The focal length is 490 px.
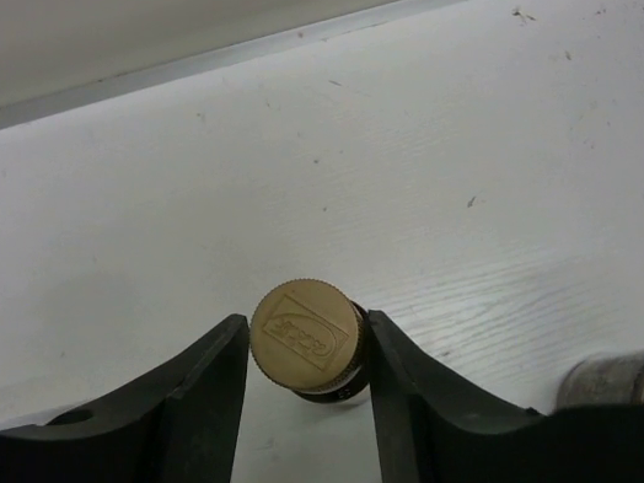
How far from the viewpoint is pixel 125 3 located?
11.98 inches

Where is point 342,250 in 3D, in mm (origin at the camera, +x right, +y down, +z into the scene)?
(12, 5, 281)

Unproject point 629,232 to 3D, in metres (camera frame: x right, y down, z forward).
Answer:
(0.175, -0.005, 0.273)

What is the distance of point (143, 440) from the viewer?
0.066 meters

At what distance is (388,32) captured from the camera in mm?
327

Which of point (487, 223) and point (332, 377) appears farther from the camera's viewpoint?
point (487, 223)

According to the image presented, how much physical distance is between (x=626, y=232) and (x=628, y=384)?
0.119 meters

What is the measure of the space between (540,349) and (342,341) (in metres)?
0.183

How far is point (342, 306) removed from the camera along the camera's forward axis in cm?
11.8

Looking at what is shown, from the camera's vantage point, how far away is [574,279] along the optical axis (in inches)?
10.49

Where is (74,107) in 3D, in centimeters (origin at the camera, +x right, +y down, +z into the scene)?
(-16.8, -9.1, 32.9)

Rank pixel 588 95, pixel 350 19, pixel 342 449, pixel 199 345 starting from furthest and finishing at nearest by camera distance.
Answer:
pixel 350 19, pixel 588 95, pixel 342 449, pixel 199 345

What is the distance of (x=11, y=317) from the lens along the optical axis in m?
0.283

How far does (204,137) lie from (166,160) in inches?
1.12

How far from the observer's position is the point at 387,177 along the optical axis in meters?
0.294

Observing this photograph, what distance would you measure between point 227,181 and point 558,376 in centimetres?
21.9

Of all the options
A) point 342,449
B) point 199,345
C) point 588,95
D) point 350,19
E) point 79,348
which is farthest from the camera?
point 350,19

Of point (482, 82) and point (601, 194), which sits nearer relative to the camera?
point (601, 194)

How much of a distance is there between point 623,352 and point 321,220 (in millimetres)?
180

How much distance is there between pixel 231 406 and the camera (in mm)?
124

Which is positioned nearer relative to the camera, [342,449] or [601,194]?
[342,449]

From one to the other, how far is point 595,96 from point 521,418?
0.297 m

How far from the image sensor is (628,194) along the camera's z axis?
0.918 feet
